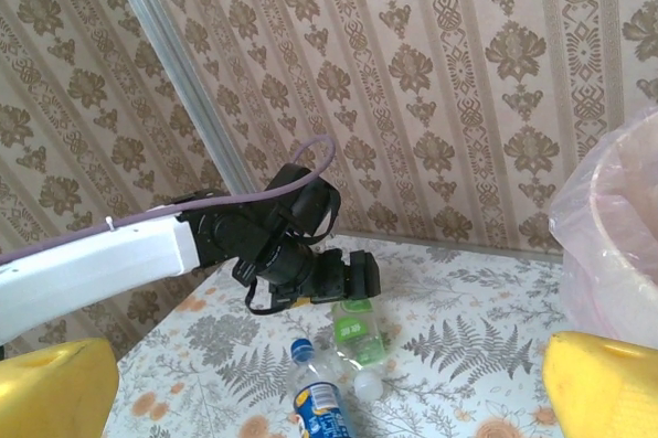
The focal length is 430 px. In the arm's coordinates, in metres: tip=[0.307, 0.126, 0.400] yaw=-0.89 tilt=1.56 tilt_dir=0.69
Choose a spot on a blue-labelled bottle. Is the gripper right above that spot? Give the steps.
Blue-labelled bottle: at (322, 415)
Spot straight below the gripper: below the picture
Gap right in the picture ≈ -0.119 m
Gap up in the picture ≈ 0.241 m
Picture right, in the arm's axes = (cos(yaw), sin(yaw)) = (cos(-0.89), sin(-0.89)) = (0.629, -0.777)
Picture up, in the arm's axes = (-sin(yaw), cos(yaw)) = (0.777, 0.629)
Move = gap right * picture right + gap up * picture up = -0.119 * (0.629, -0.777) + 0.241 * (0.777, 0.629) = (0.112, 0.244) m
New position = tip + move = (0.307, 0.126) + (0.112, 0.244) = (0.419, 0.370) m
Length of the move = sqrt(0.112^2 + 0.244^2) = 0.268 m
Lined up (within 0.02 m)? 0.268 >= 0.02, so no
